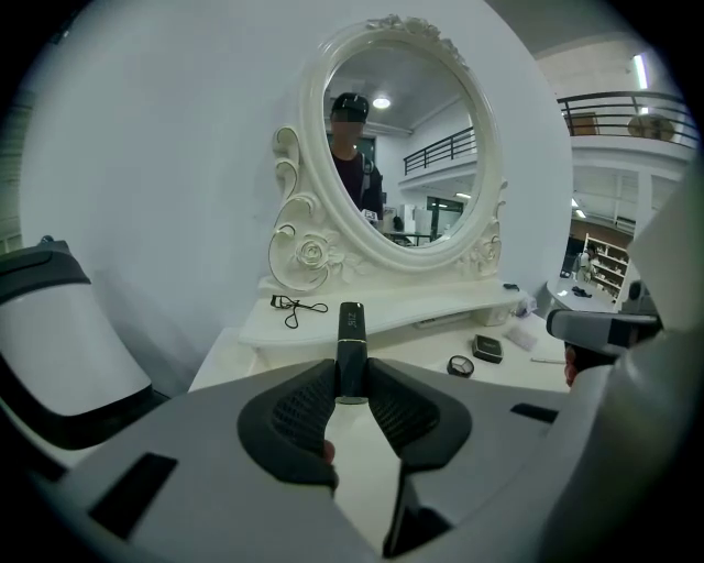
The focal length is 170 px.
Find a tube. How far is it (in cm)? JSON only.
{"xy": [350, 350], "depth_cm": 10.7}
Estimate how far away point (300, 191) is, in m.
0.274
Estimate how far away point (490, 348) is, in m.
0.287
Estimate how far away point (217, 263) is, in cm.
31.0
